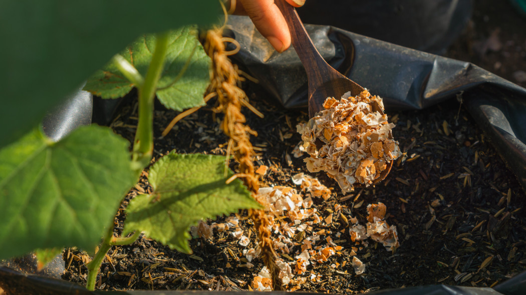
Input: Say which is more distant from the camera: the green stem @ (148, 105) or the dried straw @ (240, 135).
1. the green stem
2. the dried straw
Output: 2
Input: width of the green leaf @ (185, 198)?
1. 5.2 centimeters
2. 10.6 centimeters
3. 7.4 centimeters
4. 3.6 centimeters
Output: 3
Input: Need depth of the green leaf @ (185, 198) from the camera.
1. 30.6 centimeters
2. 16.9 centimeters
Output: 1
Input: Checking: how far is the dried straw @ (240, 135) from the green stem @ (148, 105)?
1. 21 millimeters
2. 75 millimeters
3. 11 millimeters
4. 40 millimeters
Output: 2
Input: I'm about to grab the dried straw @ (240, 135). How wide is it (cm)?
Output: 2.0 centimeters
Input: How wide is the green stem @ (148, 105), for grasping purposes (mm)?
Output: 9 millimeters
